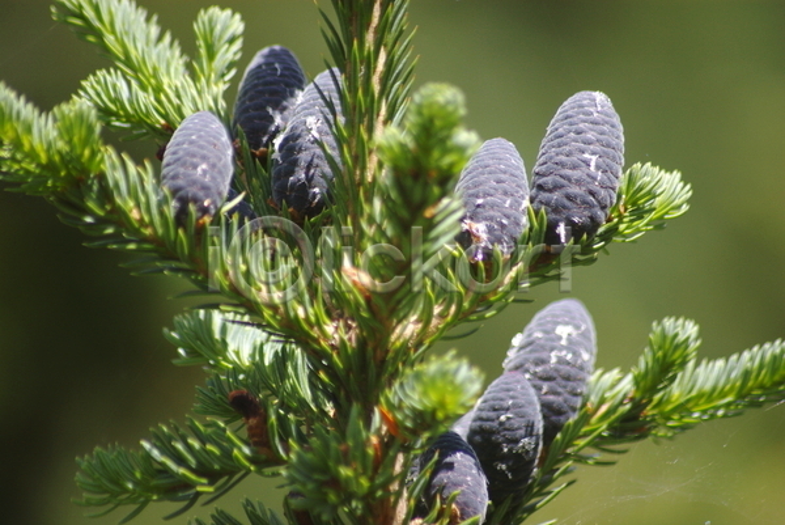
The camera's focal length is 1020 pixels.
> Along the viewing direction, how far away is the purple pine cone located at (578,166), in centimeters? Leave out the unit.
41.4
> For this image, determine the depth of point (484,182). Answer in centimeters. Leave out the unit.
41.3
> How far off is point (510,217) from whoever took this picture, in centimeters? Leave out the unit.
41.0
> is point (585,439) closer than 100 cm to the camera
yep
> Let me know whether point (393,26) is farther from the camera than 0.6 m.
nope
